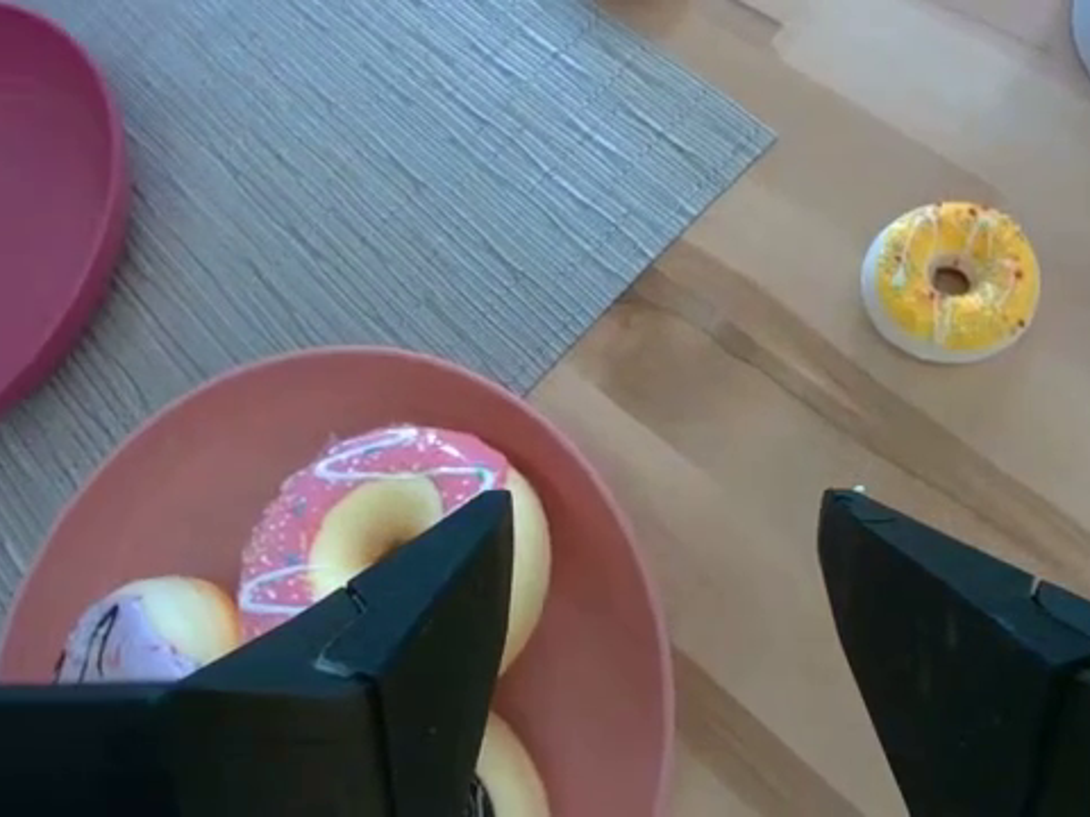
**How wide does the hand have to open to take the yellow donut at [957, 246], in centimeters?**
4.8 cm

